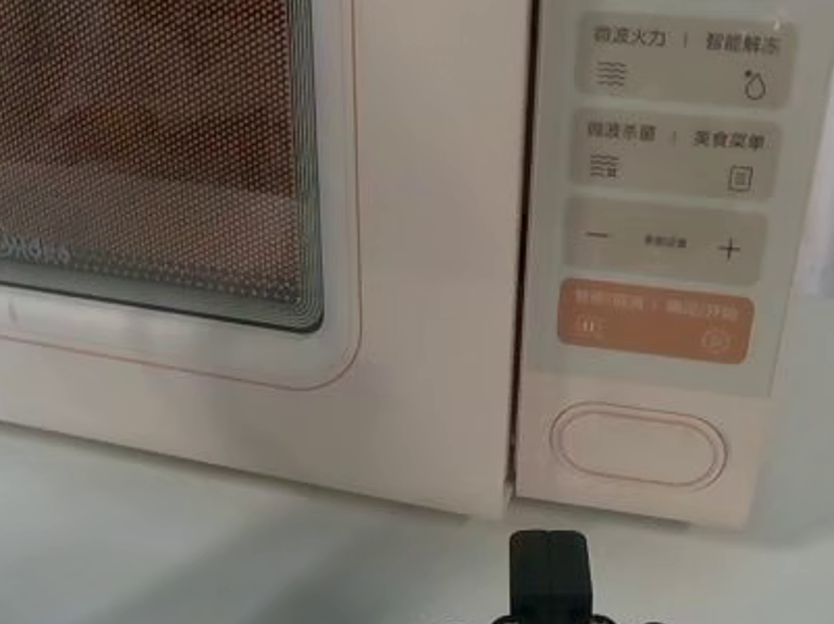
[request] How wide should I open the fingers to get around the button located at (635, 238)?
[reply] 2.1 centimetres
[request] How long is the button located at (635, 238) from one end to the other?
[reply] 5.6 centimetres
